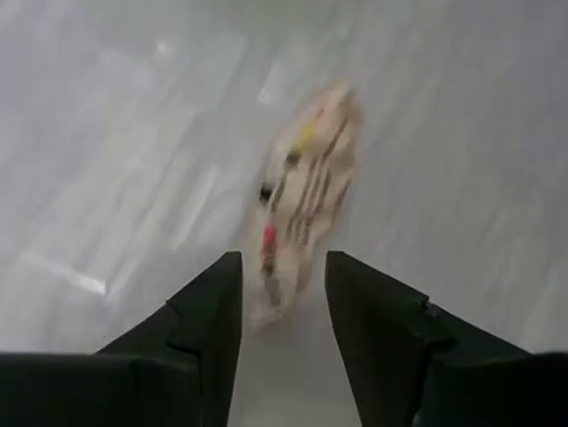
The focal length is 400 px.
> What's the camera depth reading for the pale tan candy near (301,183) (inches)? Roughly is fine. Write numbers in words.
five inches
